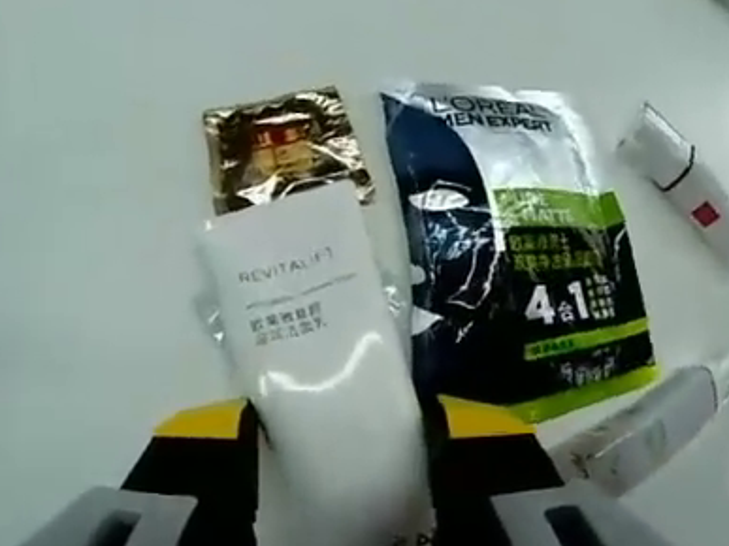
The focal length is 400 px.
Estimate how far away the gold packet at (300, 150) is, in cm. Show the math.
Physical span ≈ 6.3 cm
Edge pixels: (211, 163), (357, 143)
Apparent span = √((357 − 211)² + (163 − 143)²) = 147 px
Distance = focal length × physical span / apparent span = 400 × 6.3 / 147 = 17.1 cm
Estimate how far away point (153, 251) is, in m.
0.147
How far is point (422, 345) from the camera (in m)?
0.135
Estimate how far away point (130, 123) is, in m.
0.173
